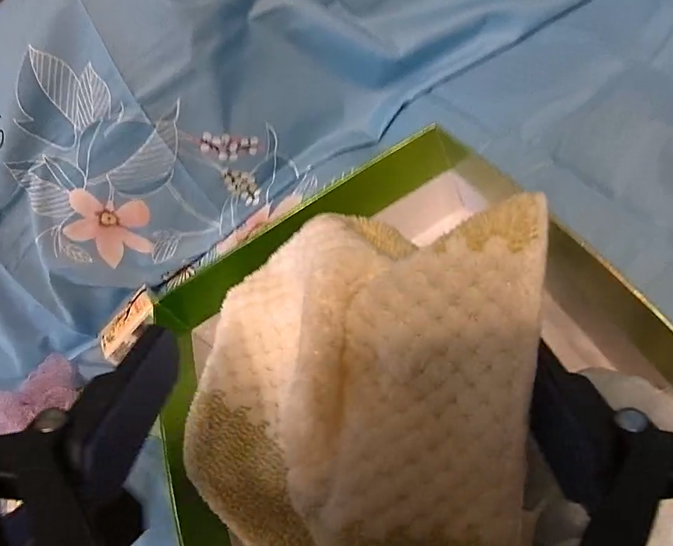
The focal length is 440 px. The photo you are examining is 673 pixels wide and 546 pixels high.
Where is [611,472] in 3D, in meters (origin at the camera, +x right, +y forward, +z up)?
(0.051, 0.063, -0.040)

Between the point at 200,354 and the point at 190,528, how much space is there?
0.12 metres

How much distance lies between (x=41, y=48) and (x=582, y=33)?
48.5 centimetres

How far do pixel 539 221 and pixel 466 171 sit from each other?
0.15 meters

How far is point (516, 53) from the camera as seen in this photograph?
0.33 m

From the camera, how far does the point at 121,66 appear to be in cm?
29.6

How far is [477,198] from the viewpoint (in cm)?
24.1

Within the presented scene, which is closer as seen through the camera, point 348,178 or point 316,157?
point 348,178

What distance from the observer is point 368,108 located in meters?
0.40

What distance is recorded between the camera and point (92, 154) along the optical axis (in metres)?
0.33

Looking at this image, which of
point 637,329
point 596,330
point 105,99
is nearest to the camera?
point 637,329

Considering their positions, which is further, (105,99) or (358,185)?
(105,99)

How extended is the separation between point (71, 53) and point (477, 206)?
34.4 centimetres

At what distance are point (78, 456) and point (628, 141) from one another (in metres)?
0.30

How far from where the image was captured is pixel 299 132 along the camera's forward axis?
39.0 centimetres

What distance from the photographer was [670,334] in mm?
117

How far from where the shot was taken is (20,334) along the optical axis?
0.42m

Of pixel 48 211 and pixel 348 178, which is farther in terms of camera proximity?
pixel 48 211

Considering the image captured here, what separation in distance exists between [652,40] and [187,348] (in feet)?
1.37

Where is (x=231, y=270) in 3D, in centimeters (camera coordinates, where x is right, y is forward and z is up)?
(-6.2, 25.3, 0.1)

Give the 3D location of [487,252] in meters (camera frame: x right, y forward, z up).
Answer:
(0.035, 0.097, 0.004)

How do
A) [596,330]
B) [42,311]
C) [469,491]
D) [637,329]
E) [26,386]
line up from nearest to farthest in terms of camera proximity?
1. [469,491]
2. [637,329]
3. [596,330]
4. [26,386]
5. [42,311]

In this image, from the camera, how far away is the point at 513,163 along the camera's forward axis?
27.2cm
